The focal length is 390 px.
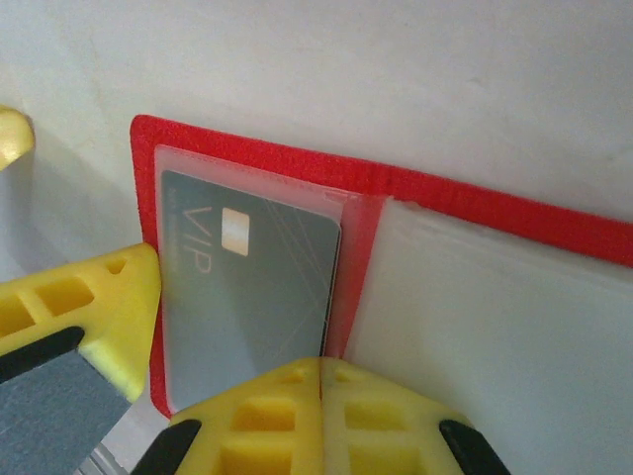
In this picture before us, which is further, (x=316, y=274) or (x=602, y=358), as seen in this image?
(x=316, y=274)

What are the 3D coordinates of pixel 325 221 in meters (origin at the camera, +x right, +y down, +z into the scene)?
(0.002, -0.004, 0.086)

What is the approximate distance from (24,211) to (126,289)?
128mm

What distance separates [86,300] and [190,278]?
28 mm

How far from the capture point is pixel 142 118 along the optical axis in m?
0.113

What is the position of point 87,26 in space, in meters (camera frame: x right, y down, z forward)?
(-0.070, -0.065, 0.119)

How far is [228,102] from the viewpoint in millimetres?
96

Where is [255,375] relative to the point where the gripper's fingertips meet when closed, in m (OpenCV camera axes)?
(-0.018, 0.006, 0.019)

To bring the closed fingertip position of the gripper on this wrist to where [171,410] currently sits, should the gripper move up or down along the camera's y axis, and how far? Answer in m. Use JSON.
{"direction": "down", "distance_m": 0.031}

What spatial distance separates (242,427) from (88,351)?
0.038 m

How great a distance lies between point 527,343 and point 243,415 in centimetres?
5.5

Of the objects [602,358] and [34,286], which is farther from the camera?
[34,286]

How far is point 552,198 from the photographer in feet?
0.211

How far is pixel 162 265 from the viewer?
0.119 metres

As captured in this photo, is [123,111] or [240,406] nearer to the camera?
[240,406]

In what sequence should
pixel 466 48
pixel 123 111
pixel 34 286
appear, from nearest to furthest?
pixel 466 48 < pixel 34 286 < pixel 123 111

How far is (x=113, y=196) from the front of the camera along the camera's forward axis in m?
0.137

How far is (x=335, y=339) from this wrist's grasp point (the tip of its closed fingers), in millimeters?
10

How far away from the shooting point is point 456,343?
0.264 feet

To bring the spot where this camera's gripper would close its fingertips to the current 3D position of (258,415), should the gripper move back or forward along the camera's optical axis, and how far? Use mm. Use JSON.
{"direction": "back", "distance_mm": 21}

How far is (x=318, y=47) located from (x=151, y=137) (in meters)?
0.056

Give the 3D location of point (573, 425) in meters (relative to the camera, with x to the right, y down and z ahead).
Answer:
(0.048, 0.035, 0.072)

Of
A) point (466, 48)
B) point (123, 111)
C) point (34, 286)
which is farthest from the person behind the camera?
point (123, 111)

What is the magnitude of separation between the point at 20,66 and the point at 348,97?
0.143m

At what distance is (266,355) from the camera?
10.8 centimetres

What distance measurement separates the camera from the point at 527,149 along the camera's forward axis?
64 mm

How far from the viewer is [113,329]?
88 millimetres
